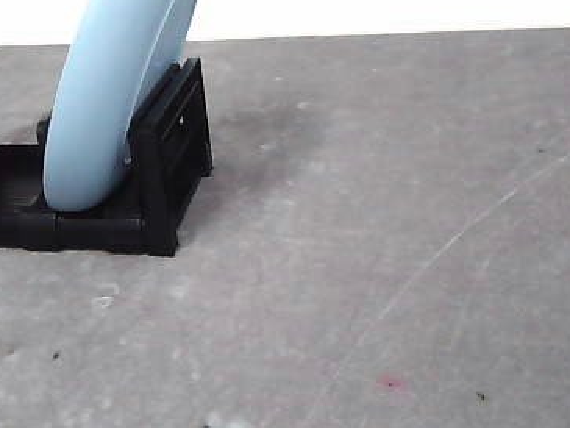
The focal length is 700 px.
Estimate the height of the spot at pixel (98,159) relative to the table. 6.6 cm.
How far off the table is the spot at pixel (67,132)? 8.7 cm.
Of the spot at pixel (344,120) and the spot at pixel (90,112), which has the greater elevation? The spot at pixel (90,112).
